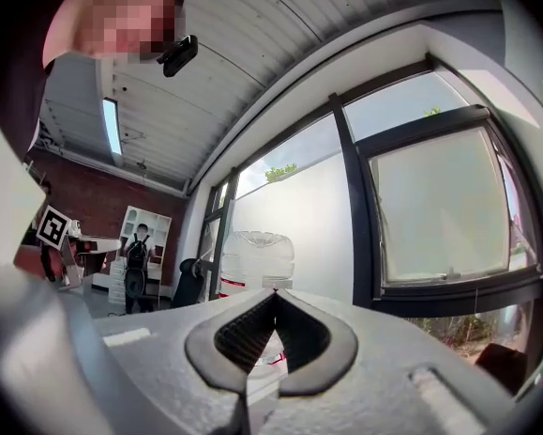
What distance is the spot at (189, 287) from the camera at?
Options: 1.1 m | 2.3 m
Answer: 1.1 m
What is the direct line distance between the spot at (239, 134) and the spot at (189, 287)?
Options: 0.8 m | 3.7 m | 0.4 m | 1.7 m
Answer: 1.7 m
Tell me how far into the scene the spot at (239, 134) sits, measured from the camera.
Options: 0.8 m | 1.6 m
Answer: 1.6 m
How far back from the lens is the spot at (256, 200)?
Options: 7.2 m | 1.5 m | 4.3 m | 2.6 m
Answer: 1.5 m
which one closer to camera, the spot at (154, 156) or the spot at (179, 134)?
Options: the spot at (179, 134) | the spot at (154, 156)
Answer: the spot at (179, 134)
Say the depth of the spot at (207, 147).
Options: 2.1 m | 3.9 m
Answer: 2.1 m
